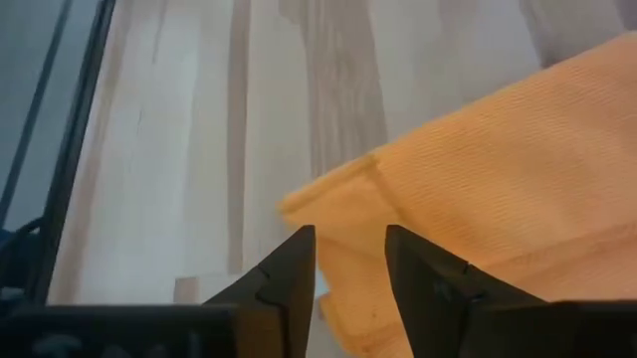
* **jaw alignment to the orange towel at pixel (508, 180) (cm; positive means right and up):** (8, 0)
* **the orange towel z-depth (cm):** 15
